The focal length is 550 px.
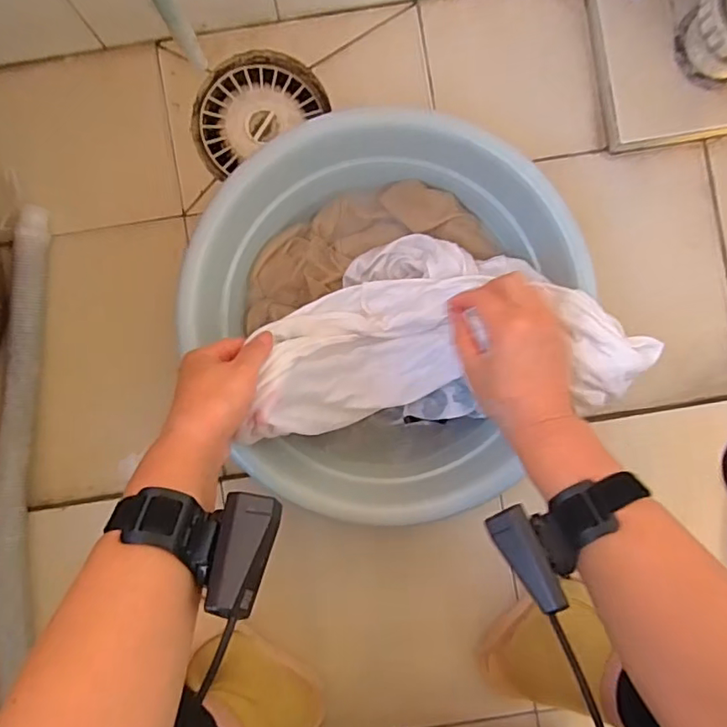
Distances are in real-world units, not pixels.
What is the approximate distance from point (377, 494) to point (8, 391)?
0.41 metres

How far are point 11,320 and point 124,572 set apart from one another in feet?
1.40

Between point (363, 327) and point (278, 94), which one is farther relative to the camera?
point (278, 94)

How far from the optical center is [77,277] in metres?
0.62

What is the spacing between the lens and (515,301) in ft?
1.35

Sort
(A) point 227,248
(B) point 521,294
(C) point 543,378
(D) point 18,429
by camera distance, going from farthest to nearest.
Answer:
(D) point 18,429
(A) point 227,248
(B) point 521,294
(C) point 543,378

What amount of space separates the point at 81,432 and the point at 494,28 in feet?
2.19

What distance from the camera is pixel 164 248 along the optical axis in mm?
641

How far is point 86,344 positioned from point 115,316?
45 mm

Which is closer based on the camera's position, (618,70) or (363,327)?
(363,327)

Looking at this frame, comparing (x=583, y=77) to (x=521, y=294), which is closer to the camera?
(x=521, y=294)

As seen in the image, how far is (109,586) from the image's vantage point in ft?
0.95

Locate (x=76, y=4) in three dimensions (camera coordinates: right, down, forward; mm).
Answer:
(-296, -371, 570)

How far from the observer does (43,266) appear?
0.61 metres

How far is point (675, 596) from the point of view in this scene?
30.0 centimetres

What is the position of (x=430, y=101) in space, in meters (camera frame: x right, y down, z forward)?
(0.078, -0.307, 0.644)

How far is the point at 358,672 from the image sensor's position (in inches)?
23.52

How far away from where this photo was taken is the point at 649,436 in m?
0.62

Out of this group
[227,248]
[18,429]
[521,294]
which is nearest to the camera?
[521,294]

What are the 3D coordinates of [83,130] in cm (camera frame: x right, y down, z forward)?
(-31.8, -26.5, 62.7)

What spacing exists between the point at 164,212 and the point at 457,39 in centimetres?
39.4

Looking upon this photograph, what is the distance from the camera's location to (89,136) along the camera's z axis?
2.060 feet

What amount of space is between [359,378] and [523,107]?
0.39m
